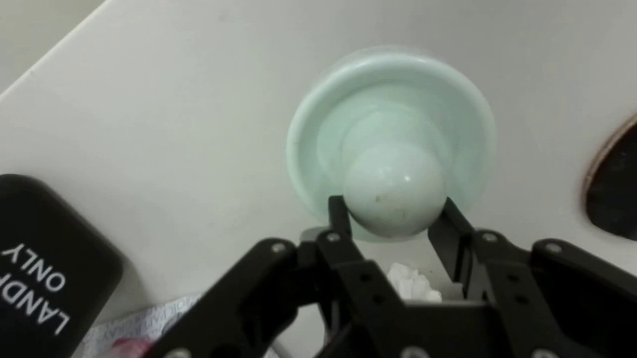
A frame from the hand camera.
(1) Tell me the distance from the viewpoint to the spot at (154, 91).
Solution: Roughly 32.7 centimeters.
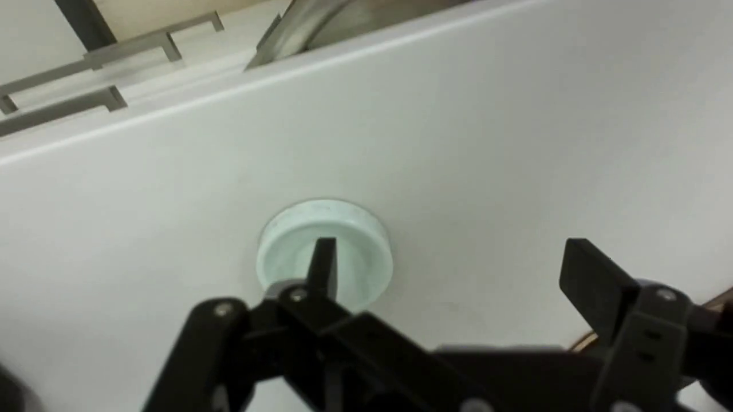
(2) Tell me the distance from the viewpoint to the spot at (22, 224).
Solution: Roughly 29.0 centimeters.
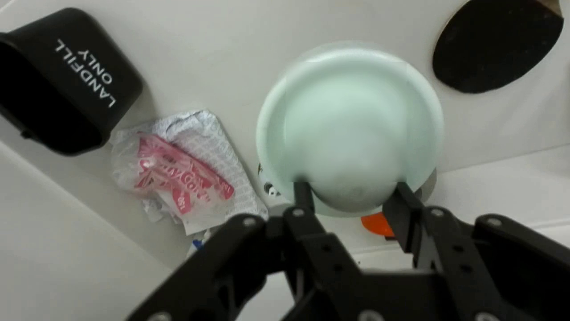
(3) Tell me the distance from the viewpoint to the spot at (315, 126).
Solution: Roughly 15.5 centimeters.
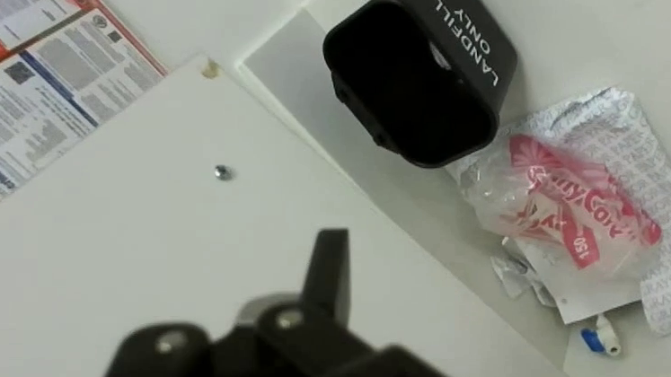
(4) Tell me the distance from the viewpoint to the spot at (428, 178).
Solution: Roughly 91.7 centimeters.
